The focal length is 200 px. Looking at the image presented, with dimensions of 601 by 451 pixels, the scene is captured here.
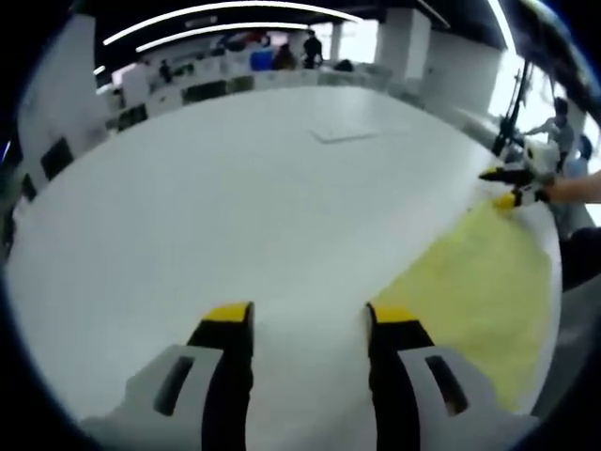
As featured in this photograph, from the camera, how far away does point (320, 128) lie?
1.302 ft

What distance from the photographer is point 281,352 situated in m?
0.12

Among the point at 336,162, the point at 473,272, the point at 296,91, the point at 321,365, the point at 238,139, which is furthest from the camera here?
the point at 296,91

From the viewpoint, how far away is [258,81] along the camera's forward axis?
5.521ft

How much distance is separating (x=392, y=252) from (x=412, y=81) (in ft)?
12.93

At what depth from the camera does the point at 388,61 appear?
299.6cm

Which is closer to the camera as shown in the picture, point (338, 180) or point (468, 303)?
point (468, 303)

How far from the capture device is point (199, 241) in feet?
0.59

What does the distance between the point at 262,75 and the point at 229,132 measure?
1.87 meters

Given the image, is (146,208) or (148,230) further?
(146,208)

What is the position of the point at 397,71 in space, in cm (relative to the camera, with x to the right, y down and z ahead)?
(184.0, -304.6, 296.2)

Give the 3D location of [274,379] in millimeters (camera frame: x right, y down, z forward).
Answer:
(-23, 110, 104)

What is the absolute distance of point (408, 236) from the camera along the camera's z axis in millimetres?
201

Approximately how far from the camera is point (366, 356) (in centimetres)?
11.8

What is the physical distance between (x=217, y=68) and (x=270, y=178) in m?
2.09

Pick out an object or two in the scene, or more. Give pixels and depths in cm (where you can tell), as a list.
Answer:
- template [343, 134]: 37.8 cm
- pale yellow garment [479, 290]
- white table [234, 206]: 21.7 cm

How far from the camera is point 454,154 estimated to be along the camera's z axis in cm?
40.4

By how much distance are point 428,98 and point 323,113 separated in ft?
16.76
